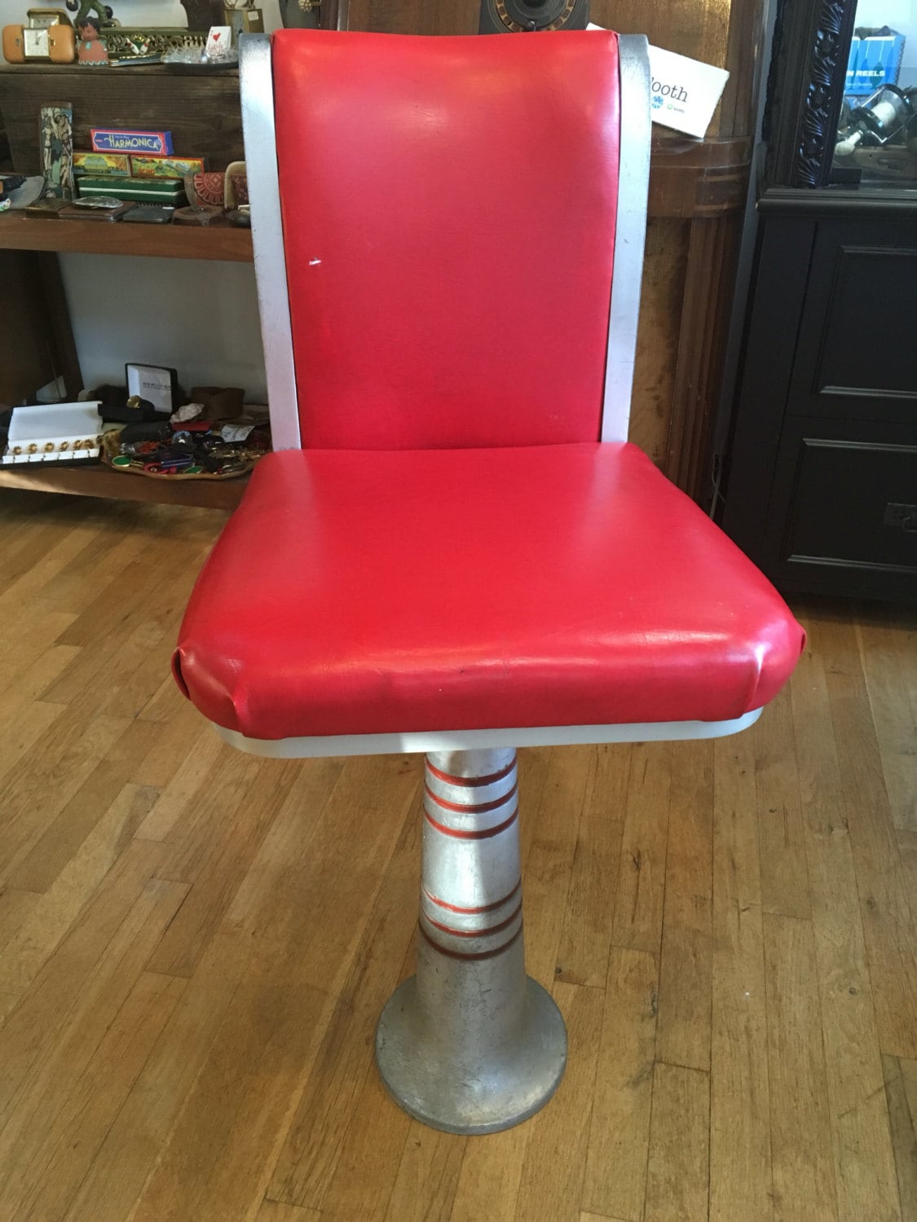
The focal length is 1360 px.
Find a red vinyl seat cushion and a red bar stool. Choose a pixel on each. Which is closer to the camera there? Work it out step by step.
Red vinyl seat cushion: pixel (477, 599), depth ~ 98.9 cm
Red bar stool: pixel (465, 493), depth ~ 115.2 cm
Comparison: 98.9 < 115.2
Answer: red vinyl seat cushion
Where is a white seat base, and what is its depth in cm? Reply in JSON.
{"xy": [479, 738], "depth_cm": 99.5}
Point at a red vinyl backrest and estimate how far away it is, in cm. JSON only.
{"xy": [449, 235], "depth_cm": 120.1}
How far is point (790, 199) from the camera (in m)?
1.733
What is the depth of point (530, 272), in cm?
121.4
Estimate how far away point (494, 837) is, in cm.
119.4
